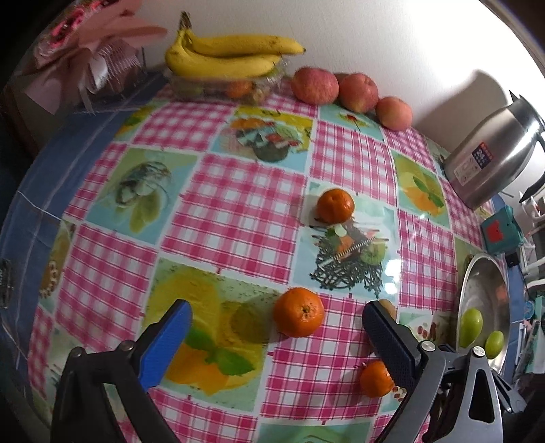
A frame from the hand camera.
Checking the spot at (334, 197) against the spot at (434, 116), the one with less depth is the spot at (334, 197).
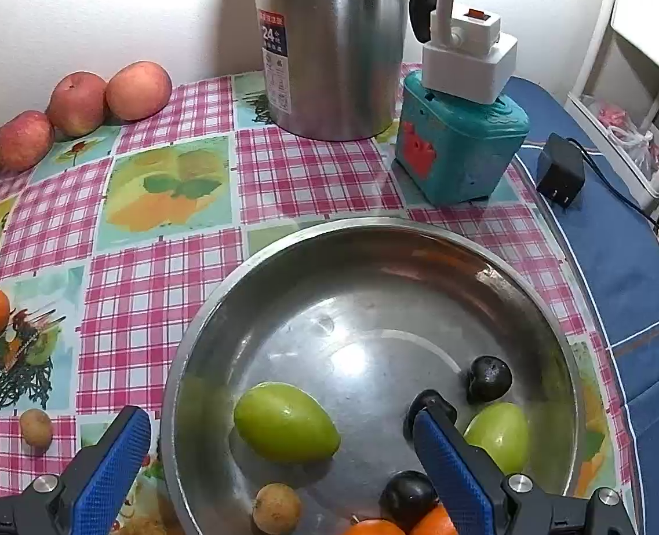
Checking the spot at (548, 420) against the spot at (431, 159), the one with less depth is the spot at (548, 420).
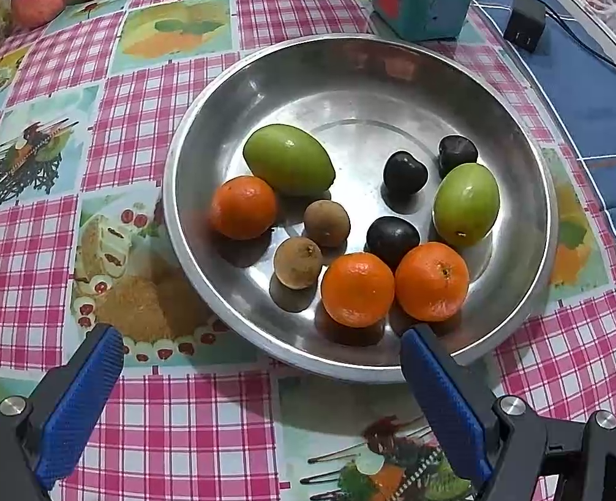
Checking the spot at (493, 48) against the spot at (404, 392), the one with less depth is the spot at (404, 392).
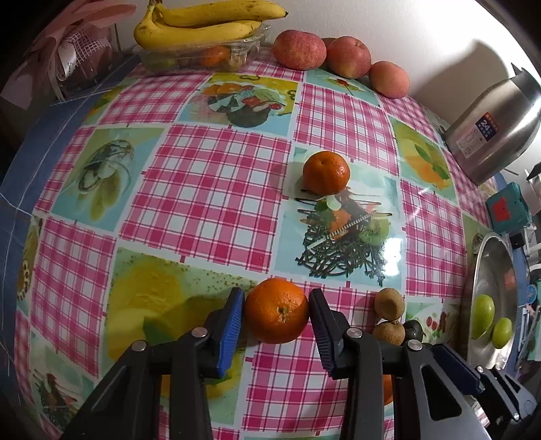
Checking the spot at (302, 178) against the spot at (436, 187), the one with less depth is the spot at (302, 178).
